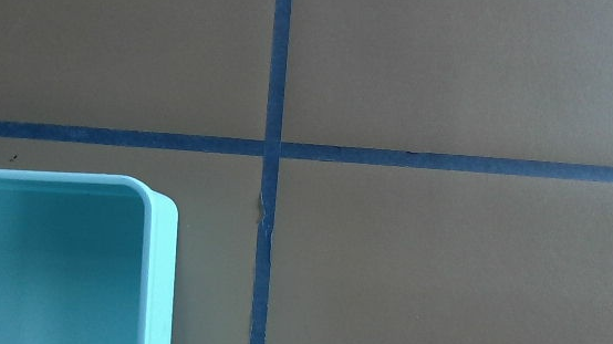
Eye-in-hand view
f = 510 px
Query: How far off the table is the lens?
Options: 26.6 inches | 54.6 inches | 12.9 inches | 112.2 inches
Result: 12.9 inches
